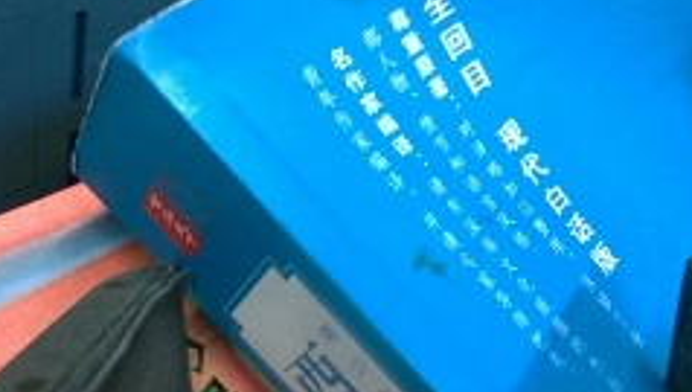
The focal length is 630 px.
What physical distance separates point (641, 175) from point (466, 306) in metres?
0.057

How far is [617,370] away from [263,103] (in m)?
0.065

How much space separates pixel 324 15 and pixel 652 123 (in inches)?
3.20

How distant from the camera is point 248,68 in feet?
0.270

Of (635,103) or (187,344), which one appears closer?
(187,344)

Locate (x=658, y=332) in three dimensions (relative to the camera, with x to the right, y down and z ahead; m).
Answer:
(0.051, 0.022, 0.100)

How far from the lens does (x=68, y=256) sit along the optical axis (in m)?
0.096

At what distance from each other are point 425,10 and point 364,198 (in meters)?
0.037

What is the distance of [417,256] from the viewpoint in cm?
9.3

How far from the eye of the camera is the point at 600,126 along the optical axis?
0.408 ft

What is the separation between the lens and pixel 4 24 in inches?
4.87

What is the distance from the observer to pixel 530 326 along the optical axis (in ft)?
0.322

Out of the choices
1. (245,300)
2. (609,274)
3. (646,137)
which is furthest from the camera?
(646,137)

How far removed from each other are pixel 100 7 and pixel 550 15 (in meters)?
0.093

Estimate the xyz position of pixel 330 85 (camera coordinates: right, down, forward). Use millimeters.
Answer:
(-2, -16, 97)

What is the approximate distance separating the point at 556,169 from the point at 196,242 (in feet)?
0.216

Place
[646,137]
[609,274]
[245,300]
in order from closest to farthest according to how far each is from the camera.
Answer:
[245,300] → [609,274] → [646,137]

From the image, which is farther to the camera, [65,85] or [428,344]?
[65,85]

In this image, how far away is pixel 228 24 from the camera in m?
0.083

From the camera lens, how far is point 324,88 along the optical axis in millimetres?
97

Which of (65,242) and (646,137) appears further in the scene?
(646,137)

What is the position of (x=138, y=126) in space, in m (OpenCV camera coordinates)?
(-0.026, -0.009, 0.082)

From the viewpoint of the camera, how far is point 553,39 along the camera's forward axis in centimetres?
12.4
